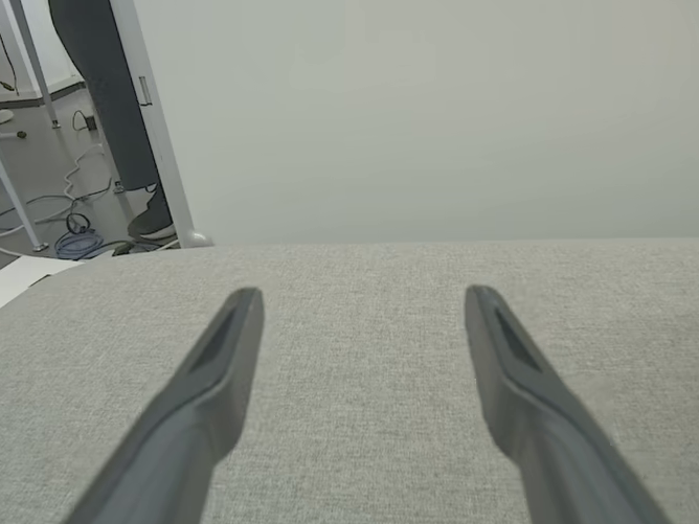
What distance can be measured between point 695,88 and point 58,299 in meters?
0.64

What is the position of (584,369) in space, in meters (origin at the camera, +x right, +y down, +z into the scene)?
(0.119, 0.054, 0.258)

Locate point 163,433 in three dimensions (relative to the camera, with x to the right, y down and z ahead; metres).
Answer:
(-0.025, 0.024, 0.069)

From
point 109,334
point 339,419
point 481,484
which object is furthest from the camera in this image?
point 109,334

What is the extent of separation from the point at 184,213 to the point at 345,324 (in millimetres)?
465

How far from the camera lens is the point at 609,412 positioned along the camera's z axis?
9.21 inches

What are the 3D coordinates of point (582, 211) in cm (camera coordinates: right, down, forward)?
(28.0, -6.1, 61.8)

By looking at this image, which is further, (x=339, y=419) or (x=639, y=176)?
(x=639, y=176)

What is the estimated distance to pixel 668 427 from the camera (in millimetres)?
223

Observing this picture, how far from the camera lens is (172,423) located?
71 mm

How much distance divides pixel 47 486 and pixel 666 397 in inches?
11.44

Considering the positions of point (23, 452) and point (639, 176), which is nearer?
point (23, 452)

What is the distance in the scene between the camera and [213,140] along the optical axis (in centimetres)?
63.2

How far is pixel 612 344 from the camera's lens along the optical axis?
0.27m

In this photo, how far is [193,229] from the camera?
2.338ft

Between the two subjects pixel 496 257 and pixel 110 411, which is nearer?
pixel 110 411

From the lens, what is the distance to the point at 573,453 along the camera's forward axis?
6.7 cm

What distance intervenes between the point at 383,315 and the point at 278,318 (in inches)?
2.61

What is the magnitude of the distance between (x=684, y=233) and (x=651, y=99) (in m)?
0.18

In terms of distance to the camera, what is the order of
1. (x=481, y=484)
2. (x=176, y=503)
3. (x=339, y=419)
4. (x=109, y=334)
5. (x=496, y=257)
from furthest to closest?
(x=496, y=257), (x=109, y=334), (x=339, y=419), (x=481, y=484), (x=176, y=503)

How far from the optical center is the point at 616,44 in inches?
20.36

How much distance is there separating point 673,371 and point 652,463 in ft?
0.20

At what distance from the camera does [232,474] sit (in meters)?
0.23
